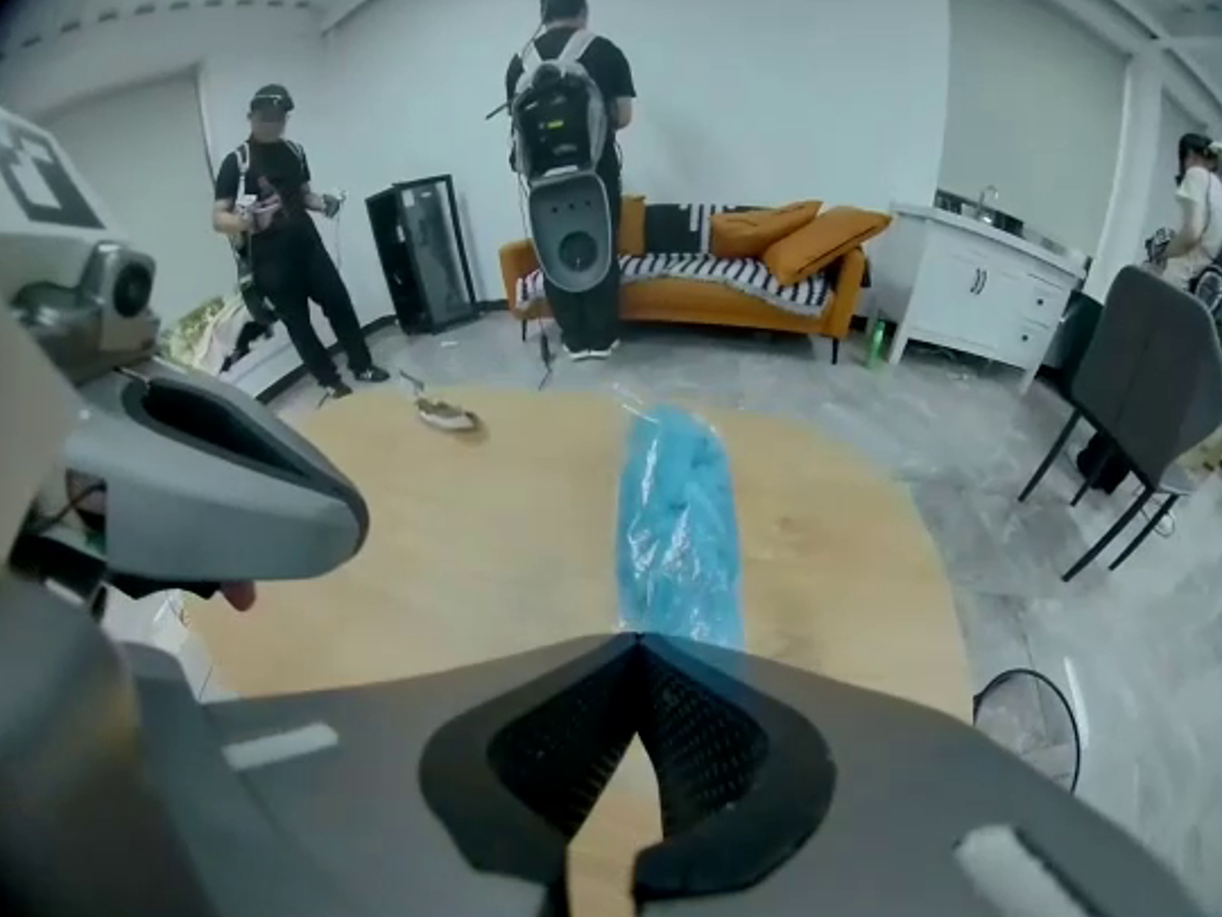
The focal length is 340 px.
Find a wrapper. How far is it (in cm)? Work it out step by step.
Pixel: (677, 508)
Edge pixels: (619, 531), (736, 525)
Apparent size = √((736 - 619)² + (531 - 525)²) = 117 px
Actual size ≈ 4.6 cm
Depth = focal length · actual size / apparent size = 340 · 4.6 / 117 = 13.4 cm
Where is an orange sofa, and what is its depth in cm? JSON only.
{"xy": [707, 268], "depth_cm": 141.3}
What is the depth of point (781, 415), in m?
1.183
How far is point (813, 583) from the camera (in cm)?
25.1
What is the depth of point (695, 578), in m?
0.121
